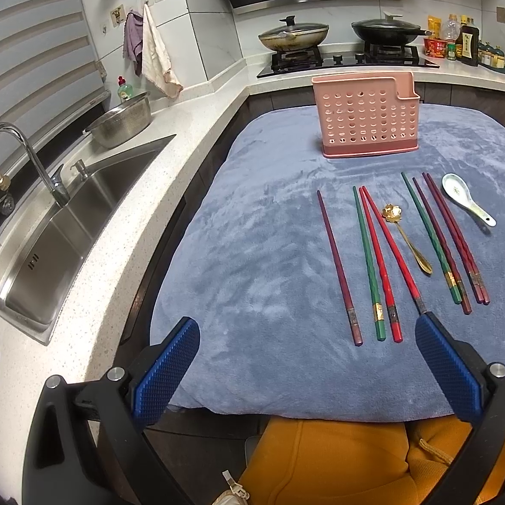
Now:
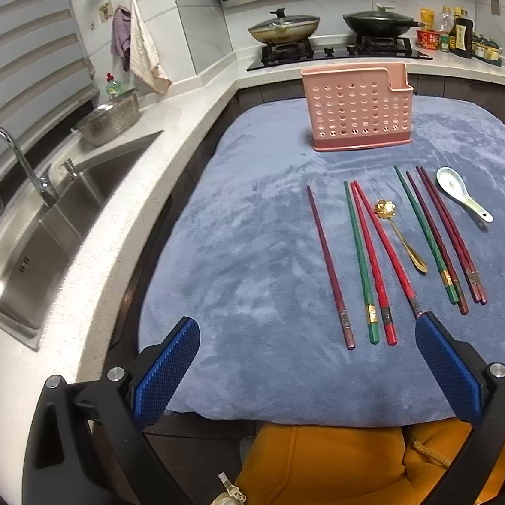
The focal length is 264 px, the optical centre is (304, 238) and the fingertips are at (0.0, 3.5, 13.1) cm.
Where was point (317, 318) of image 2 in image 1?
[326, 315]
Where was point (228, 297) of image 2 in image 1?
[240, 295]
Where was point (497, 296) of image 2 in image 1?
[498, 297]
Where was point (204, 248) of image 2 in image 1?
[216, 248]
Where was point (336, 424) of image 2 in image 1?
[342, 418]
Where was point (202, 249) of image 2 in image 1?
[215, 249]
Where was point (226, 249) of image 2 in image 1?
[238, 249]
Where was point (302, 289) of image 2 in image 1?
[312, 288]
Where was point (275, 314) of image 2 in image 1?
[286, 312]
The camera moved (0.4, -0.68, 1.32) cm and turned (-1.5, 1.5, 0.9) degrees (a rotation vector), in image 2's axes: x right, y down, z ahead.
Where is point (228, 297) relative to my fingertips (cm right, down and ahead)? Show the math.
In image 1: (240, 295)
Lens distortion: small
Without the rotation = (240, 295) rotated by (1.5, -1.5, -0.9) degrees = (234, 289)
Disparity in y = 289 - 297 = -8 px, too small to triangulate
Depth by eye ≈ 28.7 cm
Right of the camera ≈ -8.6 cm
Down from the camera ≈ 6.7 cm
Offset = (right, down, depth) - fingertips = (-8.6, 6.7, 28.7) - (0.0, 3.5, 13.1) = (-8.6, 3.2, 15.6) cm
Between the fingers? no
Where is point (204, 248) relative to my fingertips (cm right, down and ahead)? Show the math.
In image 1: (216, 248)
Lens distortion: small
Without the rotation = (216, 248) rotated by (1.5, -1.5, -0.9) degrees = (208, 243)
Disparity in y = 243 - 248 = -5 px, too small to triangulate
Depth by eye ≈ 33.6 cm
Right of the camera ≈ -13.5 cm
Down from the camera ≈ 1.4 cm
Offset = (right, down, depth) - fingertips = (-13.5, 1.4, 33.6) - (0.0, 3.5, 13.1) = (-13.5, -2.1, 20.5) cm
Between the fingers? no
